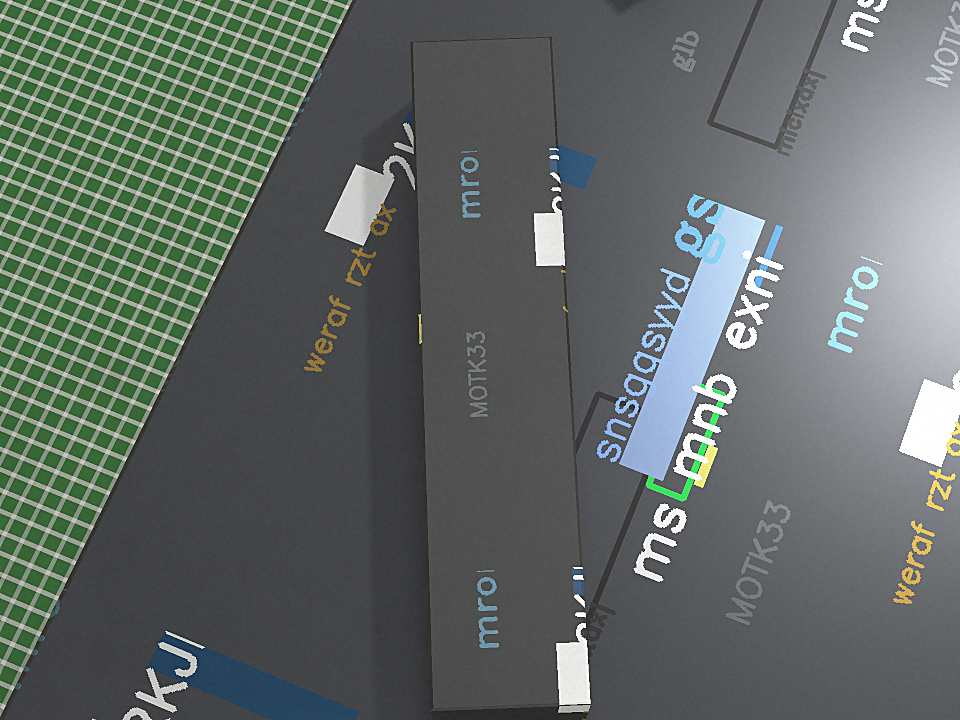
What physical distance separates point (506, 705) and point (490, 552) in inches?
1.78

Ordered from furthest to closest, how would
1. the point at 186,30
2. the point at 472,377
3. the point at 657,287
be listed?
the point at 186,30, the point at 657,287, the point at 472,377

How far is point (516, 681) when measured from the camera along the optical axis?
1.797 feet

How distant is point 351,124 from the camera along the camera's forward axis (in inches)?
25.66

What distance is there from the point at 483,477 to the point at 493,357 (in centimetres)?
3.8

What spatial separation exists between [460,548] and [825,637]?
122 mm

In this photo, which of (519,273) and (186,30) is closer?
(519,273)

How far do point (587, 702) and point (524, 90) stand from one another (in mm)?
196

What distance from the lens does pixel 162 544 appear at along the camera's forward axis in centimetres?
60.3

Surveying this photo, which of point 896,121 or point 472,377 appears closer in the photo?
point 472,377

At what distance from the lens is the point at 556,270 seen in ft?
1.935

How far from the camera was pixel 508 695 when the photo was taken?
547 millimetres

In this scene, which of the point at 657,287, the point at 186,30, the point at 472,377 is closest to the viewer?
the point at 472,377

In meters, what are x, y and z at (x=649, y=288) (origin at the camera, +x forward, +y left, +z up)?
(0.632, -0.056, 0.024)

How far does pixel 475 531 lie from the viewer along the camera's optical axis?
56.2cm

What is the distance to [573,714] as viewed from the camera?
1.844 feet

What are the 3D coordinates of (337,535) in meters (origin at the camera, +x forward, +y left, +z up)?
(0.604, 0.045, -0.056)

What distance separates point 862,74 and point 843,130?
2.3 centimetres

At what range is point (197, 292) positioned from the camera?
1.458 metres

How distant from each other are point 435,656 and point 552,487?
0.201 feet

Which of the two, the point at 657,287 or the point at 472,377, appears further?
the point at 657,287

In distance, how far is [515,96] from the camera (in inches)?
24.00

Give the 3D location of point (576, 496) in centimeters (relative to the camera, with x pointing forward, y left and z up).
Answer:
(56.6, -2.9, -4.1)
